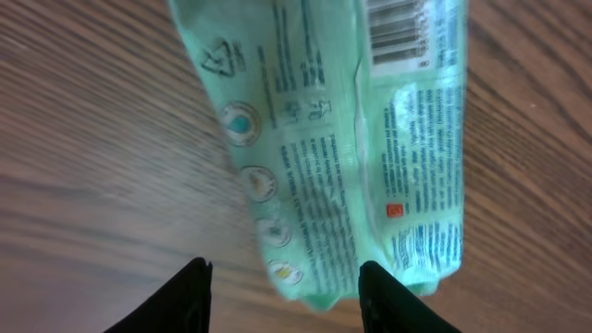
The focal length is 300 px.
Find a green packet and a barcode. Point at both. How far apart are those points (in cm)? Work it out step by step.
Green packet: at (331, 74), depth ≈ 8.2 cm
Barcode: at (398, 17), depth ≈ 7.3 cm
Difference in the image plane ≈ 1.9 cm
Depth difference = 8.2 − 7.3 = 0.9 cm
Distance = √(difference in the image plane² + depth difference²) = √(1.9² + 0.9²) = 2.1 cm
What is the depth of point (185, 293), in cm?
7.2
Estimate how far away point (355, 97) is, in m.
0.084
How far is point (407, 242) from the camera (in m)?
0.105
